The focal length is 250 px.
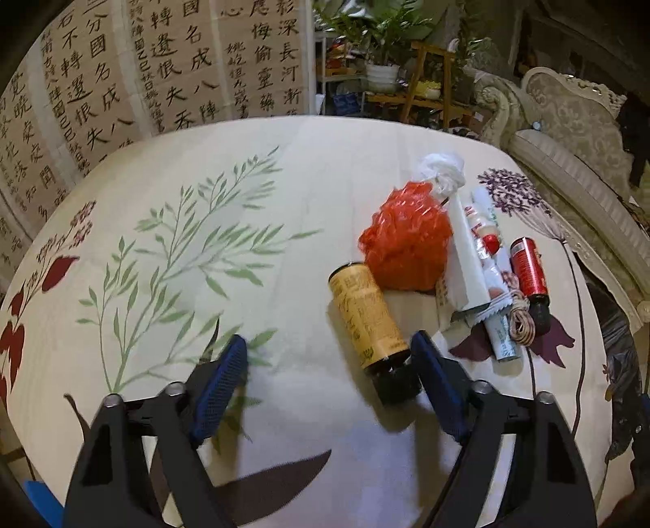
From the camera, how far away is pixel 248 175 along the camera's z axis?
222mm

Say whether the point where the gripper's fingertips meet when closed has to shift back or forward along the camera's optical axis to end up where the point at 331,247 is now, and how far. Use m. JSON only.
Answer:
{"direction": "forward", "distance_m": 0.035}

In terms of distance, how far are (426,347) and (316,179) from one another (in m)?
0.17

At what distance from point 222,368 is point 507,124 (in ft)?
5.38

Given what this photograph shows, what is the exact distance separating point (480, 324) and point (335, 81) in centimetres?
135.1

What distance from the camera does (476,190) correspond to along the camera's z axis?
0.600 ft

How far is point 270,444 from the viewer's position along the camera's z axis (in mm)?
95

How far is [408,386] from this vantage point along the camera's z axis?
0.10 metres

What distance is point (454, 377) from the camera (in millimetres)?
76

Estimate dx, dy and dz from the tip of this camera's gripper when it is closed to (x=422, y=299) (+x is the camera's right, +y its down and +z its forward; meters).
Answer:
(0.056, -0.019, 0.010)

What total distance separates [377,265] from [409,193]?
0.05 m

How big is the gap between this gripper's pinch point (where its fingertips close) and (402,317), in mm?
43

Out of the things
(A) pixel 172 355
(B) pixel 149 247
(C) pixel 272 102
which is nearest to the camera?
(A) pixel 172 355

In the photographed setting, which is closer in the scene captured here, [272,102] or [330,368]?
[330,368]

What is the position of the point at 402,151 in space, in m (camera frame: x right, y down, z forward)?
(0.085, -0.139, 0.252)

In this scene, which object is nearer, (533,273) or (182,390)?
(182,390)

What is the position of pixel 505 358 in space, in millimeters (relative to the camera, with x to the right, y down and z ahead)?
(100, 48, 109)

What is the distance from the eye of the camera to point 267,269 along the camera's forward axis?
155 millimetres

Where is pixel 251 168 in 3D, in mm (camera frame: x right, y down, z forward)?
(-78, -106, 230)

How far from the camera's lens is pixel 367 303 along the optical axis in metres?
0.11

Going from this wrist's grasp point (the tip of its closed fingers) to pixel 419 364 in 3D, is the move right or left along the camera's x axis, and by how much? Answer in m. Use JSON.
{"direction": "right", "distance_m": 0.040}

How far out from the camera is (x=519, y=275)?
5.36 inches

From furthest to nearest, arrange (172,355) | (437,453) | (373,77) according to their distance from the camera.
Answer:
(373,77)
(172,355)
(437,453)

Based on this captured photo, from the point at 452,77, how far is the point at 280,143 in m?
1.09

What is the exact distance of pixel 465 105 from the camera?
89.1cm

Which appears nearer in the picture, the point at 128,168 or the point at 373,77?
the point at 128,168
